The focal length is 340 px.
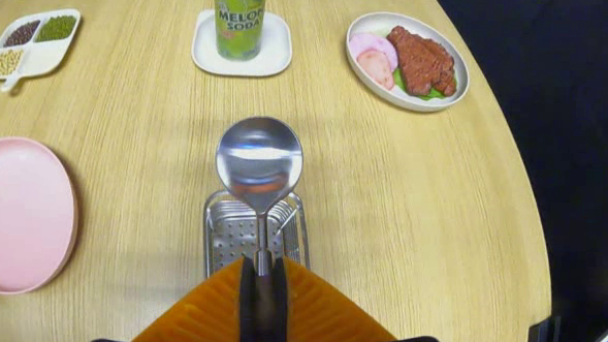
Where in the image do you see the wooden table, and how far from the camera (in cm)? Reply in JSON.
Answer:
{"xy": [421, 225], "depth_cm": 36.5}

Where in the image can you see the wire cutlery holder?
(235, 234)

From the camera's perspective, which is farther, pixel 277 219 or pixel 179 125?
pixel 179 125

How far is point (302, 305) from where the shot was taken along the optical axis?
4.28 inches

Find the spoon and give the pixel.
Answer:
(258,163)

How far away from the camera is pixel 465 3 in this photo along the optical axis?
0.63 metres

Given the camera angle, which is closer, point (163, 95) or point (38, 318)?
point (38, 318)

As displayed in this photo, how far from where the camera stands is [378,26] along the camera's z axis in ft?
1.55

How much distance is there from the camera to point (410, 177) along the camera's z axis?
15.25 inches

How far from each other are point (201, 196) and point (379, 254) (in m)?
0.20

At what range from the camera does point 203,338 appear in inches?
3.34

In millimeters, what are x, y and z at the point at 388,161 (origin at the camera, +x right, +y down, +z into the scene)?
(100, -10, 392)

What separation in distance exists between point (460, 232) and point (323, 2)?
45.3cm

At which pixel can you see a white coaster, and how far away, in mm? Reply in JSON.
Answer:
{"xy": [273, 53], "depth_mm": 432}

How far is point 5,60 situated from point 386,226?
602 millimetres

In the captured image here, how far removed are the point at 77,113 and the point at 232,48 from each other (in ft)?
0.73

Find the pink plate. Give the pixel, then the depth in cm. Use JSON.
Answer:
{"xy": [20, 225], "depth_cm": 27.3}

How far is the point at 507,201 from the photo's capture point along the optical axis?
1.292 feet

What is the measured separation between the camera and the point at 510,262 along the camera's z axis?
0.36 metres

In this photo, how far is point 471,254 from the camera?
0.36 m

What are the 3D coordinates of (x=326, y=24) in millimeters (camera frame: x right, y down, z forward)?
(40, -257, 476)

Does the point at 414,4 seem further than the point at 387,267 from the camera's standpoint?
Yes

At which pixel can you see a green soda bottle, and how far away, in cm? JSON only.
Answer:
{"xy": [241, 0], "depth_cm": 31.7}
